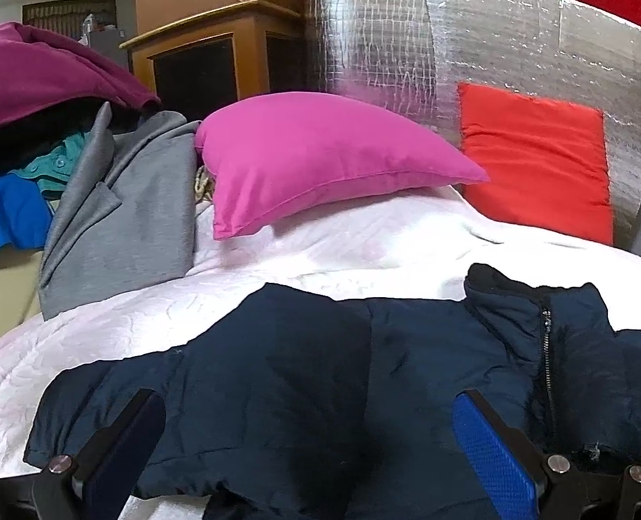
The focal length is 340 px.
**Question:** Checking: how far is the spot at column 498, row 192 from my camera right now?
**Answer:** Looks like 627 mm.

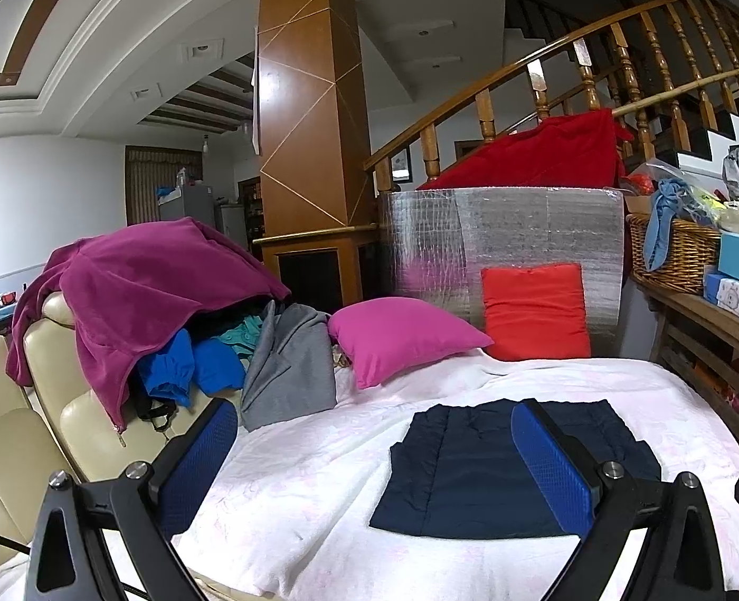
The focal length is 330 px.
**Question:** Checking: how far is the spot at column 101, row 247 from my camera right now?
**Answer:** Looks like 614 mm.

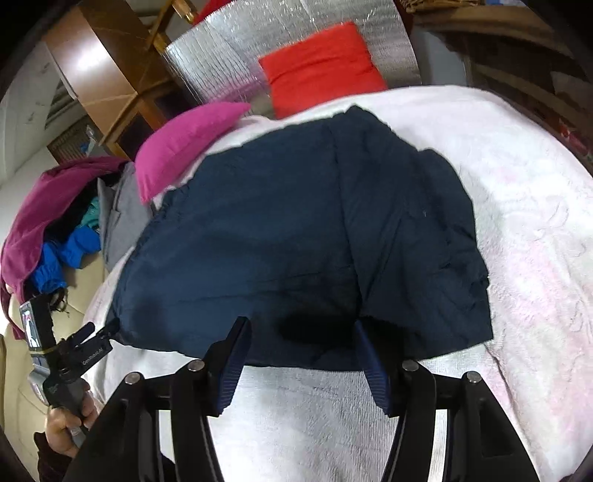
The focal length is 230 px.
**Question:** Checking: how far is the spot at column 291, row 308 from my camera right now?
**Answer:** Looks like 141 mm.

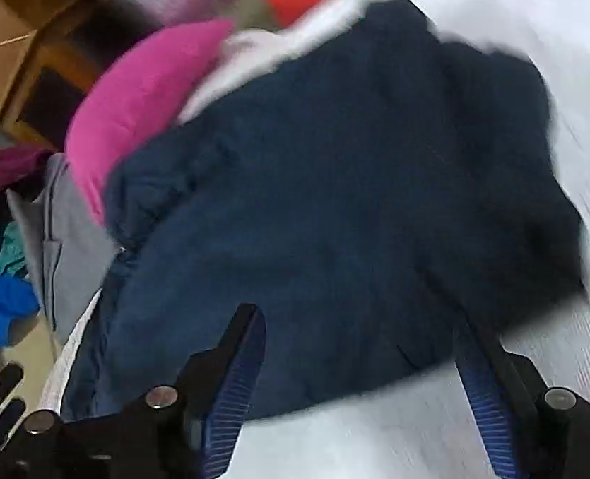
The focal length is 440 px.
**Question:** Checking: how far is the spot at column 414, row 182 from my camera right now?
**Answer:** Looks like 207 mm.

